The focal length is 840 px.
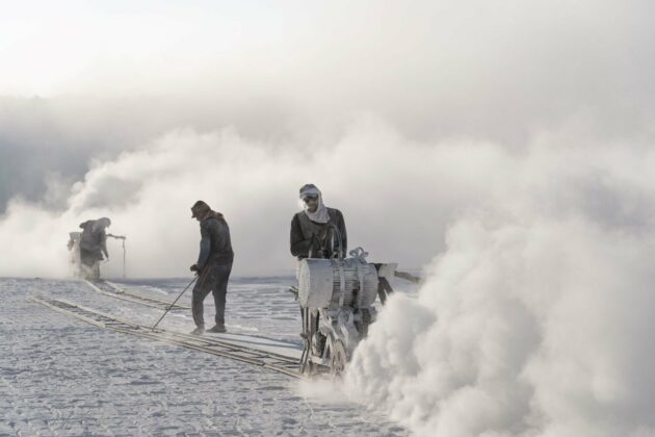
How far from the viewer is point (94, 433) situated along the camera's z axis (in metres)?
5.94

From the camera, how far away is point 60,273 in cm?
3478

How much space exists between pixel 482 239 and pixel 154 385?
3.60 m

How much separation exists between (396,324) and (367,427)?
889mm

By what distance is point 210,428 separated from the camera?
6078mm

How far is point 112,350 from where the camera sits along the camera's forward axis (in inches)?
409

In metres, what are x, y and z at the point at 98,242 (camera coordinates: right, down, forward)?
(-8.02, 0.85, 29.31)

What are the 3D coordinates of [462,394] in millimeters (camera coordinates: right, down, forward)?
(899, 1177, 5598)

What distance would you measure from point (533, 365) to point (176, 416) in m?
2.84

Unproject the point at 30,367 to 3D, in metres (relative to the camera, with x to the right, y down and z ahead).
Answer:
(-3.19, 1.60, 9.02)

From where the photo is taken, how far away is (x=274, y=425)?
6.15 meters

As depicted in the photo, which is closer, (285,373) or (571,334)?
(571,334)

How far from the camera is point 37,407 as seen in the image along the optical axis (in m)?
6.87

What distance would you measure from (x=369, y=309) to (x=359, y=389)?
98 cm

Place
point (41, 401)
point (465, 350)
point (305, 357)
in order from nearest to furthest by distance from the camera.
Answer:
1. point (465, 350)
2. point (41, 401)
3. point (305, 357)

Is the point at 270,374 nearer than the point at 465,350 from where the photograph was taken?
No

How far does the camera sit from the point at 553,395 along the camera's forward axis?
4836mm

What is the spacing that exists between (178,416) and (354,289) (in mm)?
2003

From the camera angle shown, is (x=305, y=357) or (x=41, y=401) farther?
(x=305, y=357)

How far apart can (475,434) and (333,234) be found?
3.41 metres

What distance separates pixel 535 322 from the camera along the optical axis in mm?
5258

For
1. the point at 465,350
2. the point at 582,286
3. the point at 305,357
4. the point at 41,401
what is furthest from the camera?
the point at 305,357

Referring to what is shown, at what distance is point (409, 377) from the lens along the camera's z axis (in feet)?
20.7
